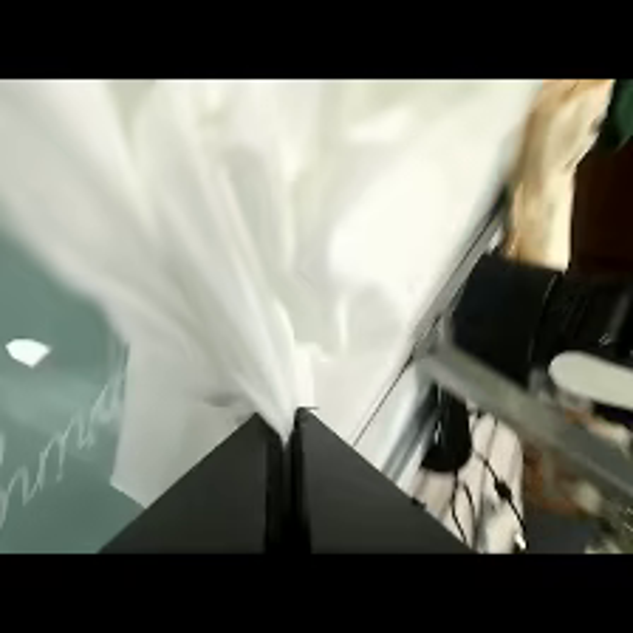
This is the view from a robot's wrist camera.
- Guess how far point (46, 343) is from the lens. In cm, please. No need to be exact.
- Approximately 26 centimetres.
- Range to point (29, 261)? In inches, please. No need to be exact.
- Approximately 10 inches.
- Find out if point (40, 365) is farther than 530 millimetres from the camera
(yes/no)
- No.
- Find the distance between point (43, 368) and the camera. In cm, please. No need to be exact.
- Approximately 26 centimetres.
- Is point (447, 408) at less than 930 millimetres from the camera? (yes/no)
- Yes.
